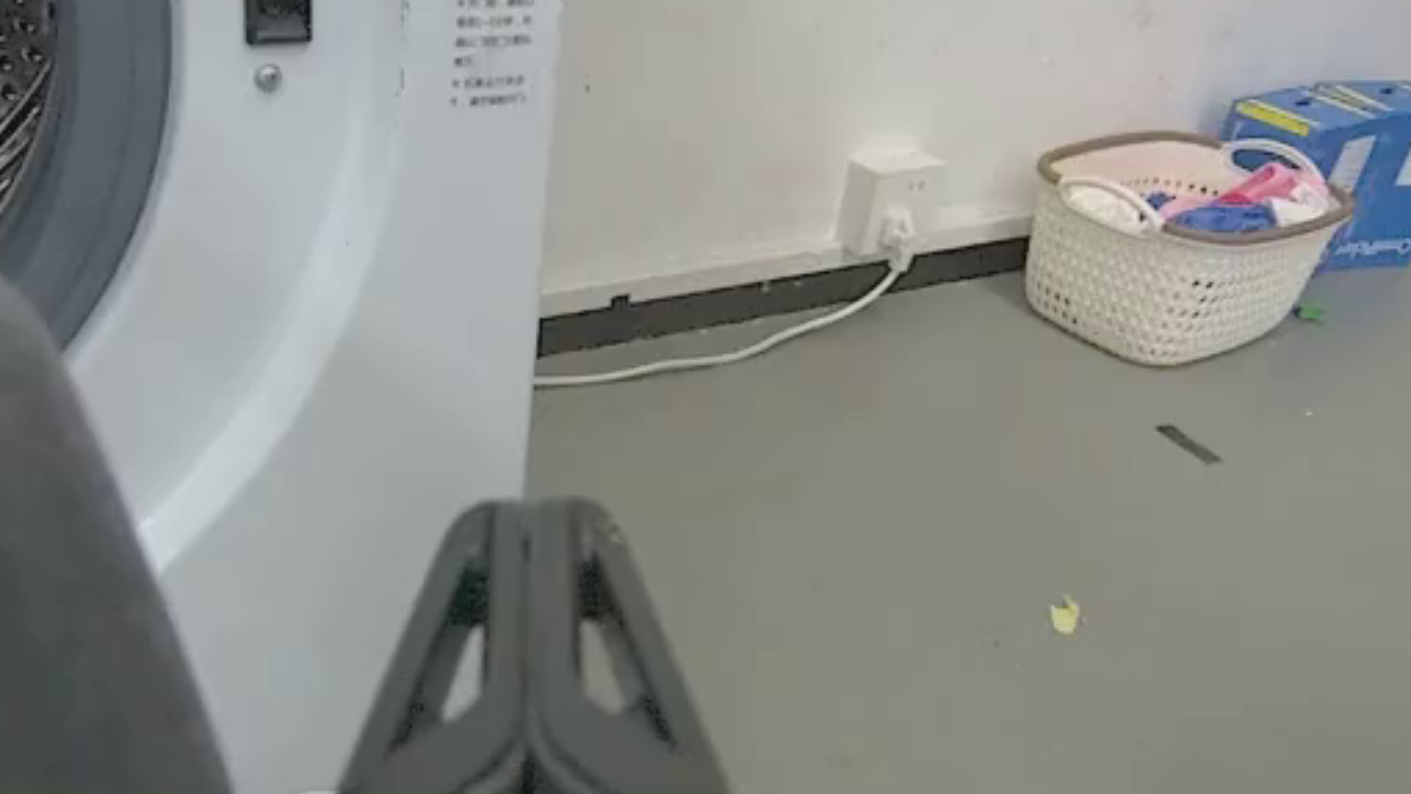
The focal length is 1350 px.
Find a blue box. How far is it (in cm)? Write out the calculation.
Position in the image: (1370, 125)
Opposite edges: (1348, 85), (1357, 264)
Apparent size = sqrt((1357 - 1348)^2 + (264 - 85)^2) = 179 px
Actual size ≈ 20.5 cm
Depth = focal length * actual size / apparent size = 1350 * 20.5 / 179 = 154.6 cm
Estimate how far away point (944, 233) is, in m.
1.388
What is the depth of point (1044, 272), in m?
1.378
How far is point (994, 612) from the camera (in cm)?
98.2
